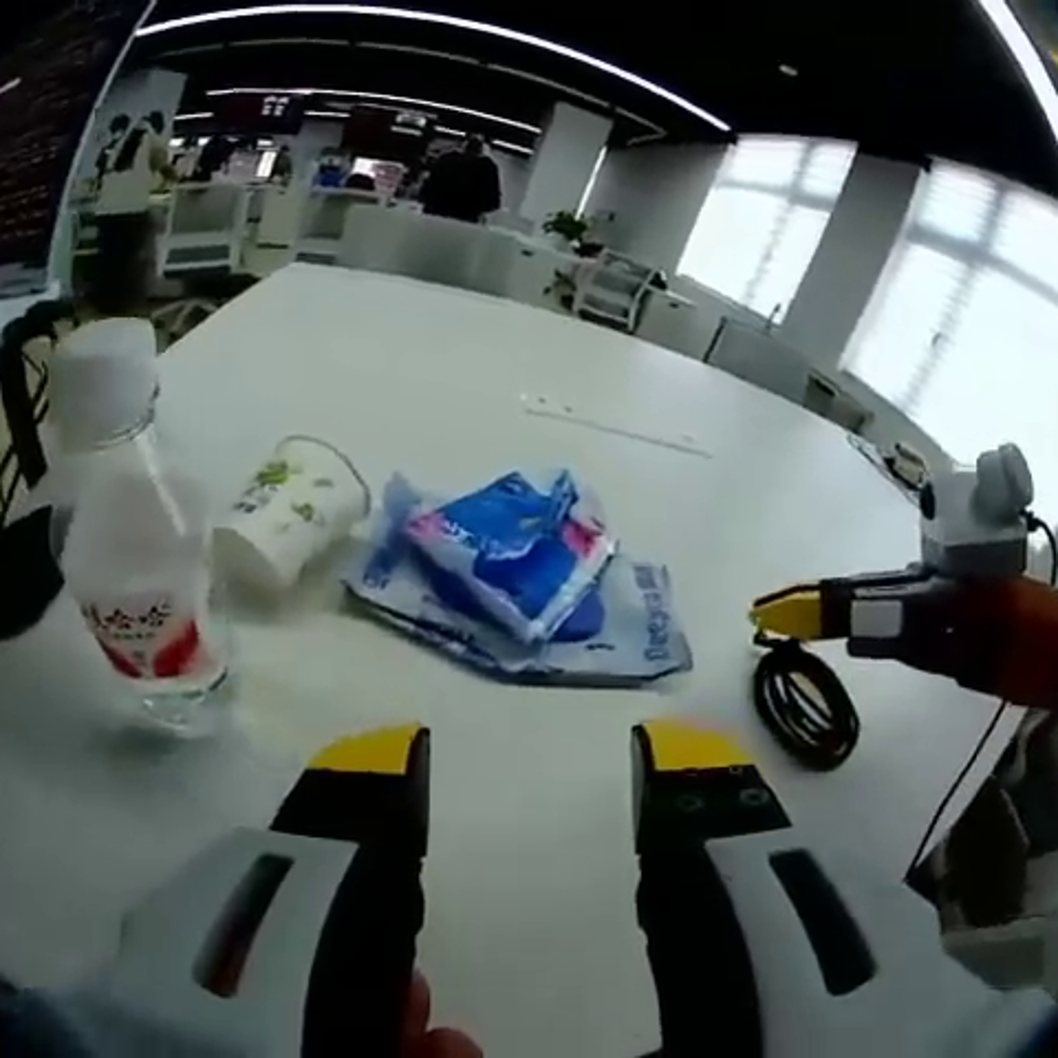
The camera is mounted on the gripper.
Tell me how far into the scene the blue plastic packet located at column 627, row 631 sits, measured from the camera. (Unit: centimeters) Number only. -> 29.2
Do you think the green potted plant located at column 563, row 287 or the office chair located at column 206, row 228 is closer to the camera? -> office chair
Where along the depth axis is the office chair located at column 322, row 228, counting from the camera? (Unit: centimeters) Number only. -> 173.9
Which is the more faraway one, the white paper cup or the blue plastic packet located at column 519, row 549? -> blue plastic packet
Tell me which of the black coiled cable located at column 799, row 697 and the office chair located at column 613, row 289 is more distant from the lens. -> office chair
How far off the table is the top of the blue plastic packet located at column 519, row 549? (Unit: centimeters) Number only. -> 4.5
